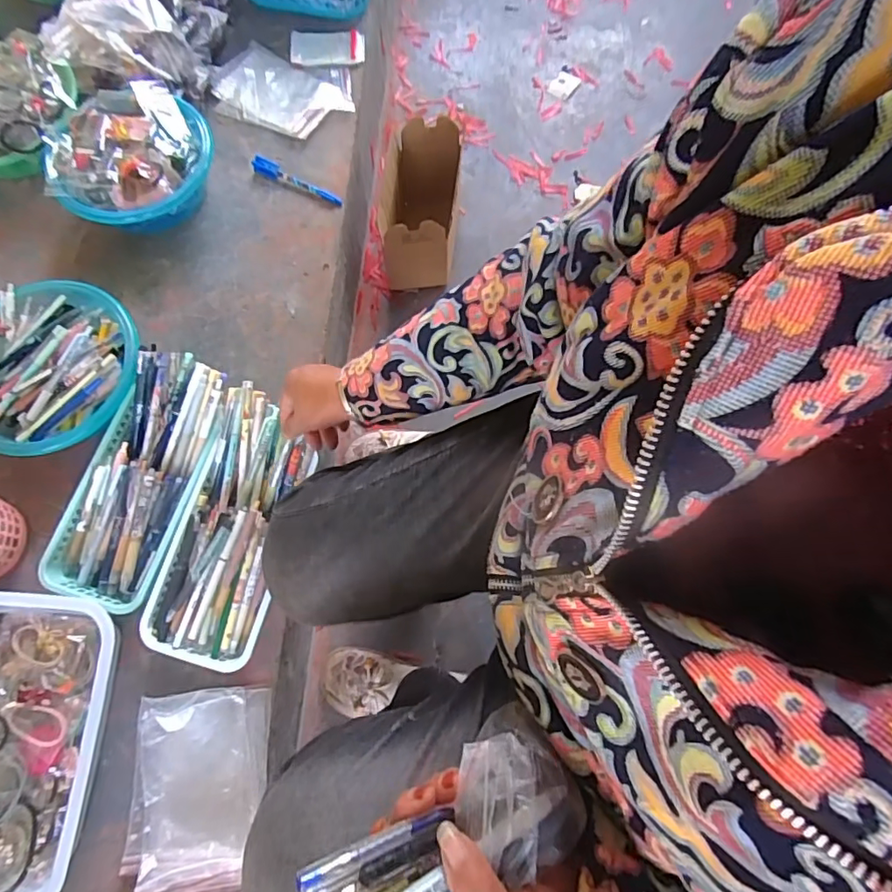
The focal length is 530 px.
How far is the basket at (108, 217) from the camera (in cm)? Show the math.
Edge pixels: (64, 209), (209, 125)
Physical span ≈ 24.5 cm
Apparent span = sqrt((209 - 64)^2 + (209 - 125)^2) = 168 px
Depth = focal length * physical span / apparent span = 530 * 24.5 / 168 = 77.3 cm
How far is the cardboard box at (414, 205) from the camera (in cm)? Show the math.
Edge pixels: (424, 117), (408, 293)
Physical span ≈ 30.3 cm
Apparent span = sqrt((424 - 408)^2 + (293 - 117)^2) = 177 px
Depth = focal length * physical span / apparent span = 530 * 30.3 / 177 = 90.7 cm
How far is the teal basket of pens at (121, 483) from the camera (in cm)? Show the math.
Edge pixels: (191, 353), (74, 595)
Physical span ≈ 32.2 cm
Apparent span = sqrt((191 - 74)^2 + (595 - 353)^2) = 269 px
Depth = focal length * physical span / apparent span = 530 * 32.2 / 269 = 63.4 cm
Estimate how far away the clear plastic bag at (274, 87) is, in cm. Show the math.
Edge pixels: (215, 71), (353, 113)
Physical span ≈ 23.6 cm
Apparent span = sqrt((353 - 215)^2 + (113 - 71)^2) = 144 px
Depth = focal length * physical span / apparent span = 530 * 23.6 / 144 = 86.9 cm
